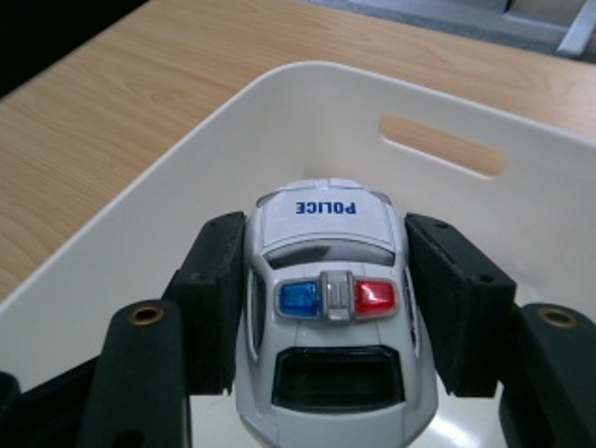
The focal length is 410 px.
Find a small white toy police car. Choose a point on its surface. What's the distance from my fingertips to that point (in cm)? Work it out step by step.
Where the fingertips would meet: at (322, 246), depth ≈ 11.2 cm
Small white toy police car: at (336, 377), depth ≈ 7.8 cm
Forward = object depth − fingertip depth = 7.8 − 11.2 = -3.4 cm
Right of the fingertips ≈ 0.0 cm
Down from the fingertips ≈ 2.3 cm
Total distance = √(forward² + right² + down²) = √((-3.4)² + 0.0² + 2.3²) = 4.1 cm
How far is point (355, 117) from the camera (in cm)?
24.4
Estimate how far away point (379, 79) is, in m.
0.217
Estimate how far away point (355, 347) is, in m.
0.079
